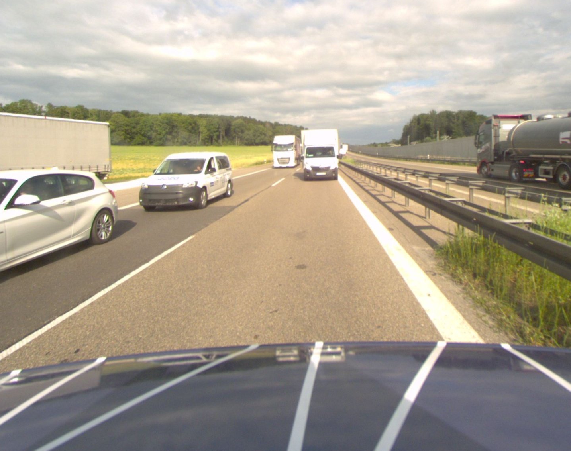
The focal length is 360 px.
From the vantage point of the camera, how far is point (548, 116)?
1792 cm

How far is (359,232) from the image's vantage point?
770 centimetres

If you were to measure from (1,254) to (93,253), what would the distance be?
194cm

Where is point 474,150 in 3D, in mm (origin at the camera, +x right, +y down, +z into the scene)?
(29800, -11541, 53371)

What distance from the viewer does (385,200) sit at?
40.4ft

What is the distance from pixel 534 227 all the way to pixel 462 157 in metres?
49.0

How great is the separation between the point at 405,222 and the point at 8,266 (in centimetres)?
718

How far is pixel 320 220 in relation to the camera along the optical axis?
30.7 feet

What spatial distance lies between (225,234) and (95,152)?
62.1 ft

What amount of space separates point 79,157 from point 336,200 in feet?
56.0

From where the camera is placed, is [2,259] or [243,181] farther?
[243,181]

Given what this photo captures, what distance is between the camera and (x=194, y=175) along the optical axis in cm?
1247

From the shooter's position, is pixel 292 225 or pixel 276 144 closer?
pixel 292 225

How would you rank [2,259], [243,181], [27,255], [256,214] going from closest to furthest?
[2,259]
[27,255]
[256,214]
[243,181]

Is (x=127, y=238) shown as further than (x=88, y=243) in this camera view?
Yes

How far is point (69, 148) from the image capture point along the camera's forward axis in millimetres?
21593

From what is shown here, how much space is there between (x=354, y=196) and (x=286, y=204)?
2.90 meters

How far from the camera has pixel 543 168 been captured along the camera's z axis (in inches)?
607

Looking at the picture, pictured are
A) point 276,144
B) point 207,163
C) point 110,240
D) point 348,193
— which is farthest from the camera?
point 276,144

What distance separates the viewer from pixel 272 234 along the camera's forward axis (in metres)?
7.85

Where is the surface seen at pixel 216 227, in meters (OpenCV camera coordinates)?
(-1.61, 0.00, 8.99)

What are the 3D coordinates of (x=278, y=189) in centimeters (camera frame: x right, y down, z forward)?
(-27, -174, 1742)

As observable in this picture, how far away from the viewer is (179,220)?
33.8 feet
